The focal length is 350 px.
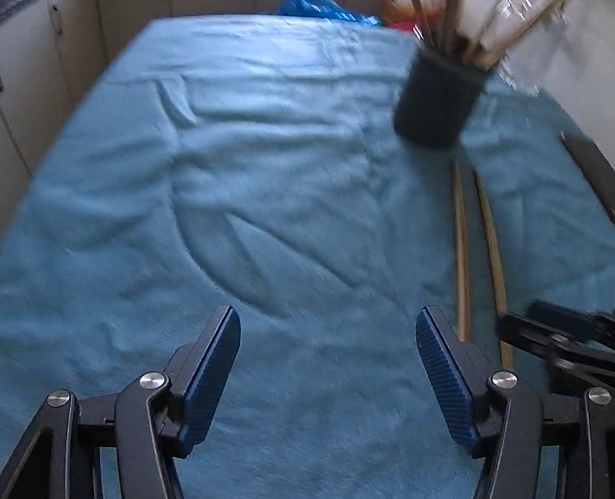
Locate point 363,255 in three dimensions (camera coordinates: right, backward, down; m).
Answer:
(0.038, -0.231, 0.005)

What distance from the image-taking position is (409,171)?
0.285 m

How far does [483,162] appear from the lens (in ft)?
1.014

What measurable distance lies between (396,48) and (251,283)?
0.442 meters

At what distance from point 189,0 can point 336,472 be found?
1.547 m

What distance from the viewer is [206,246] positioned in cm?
22.1

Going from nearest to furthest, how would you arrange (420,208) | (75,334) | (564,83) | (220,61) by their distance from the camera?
1. (75,334)
2. (420,208)
3. (220,61)
4. (564,83)

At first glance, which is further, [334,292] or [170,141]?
[170,141]

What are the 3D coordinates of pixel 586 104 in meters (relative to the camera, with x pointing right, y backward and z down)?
(0.570, -0.485, -0.287)

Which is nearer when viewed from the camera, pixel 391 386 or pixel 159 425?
pixel 159 425

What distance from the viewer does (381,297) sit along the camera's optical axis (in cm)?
21.4

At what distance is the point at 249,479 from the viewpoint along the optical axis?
145 millimetres

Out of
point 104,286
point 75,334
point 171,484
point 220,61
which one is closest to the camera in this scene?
point 171,484

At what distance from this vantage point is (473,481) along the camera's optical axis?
0.146 meters

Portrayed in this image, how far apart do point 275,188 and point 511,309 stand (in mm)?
198

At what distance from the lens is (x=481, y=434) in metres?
0.062

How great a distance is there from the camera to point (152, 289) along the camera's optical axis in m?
0.199

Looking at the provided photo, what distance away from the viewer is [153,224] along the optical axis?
226 mm

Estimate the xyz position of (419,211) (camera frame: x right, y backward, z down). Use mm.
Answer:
(88, -260, -29)

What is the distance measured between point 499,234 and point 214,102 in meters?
0.296

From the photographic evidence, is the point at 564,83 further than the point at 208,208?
Yes

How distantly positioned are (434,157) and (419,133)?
0.027 meters

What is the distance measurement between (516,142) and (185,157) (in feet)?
1.197
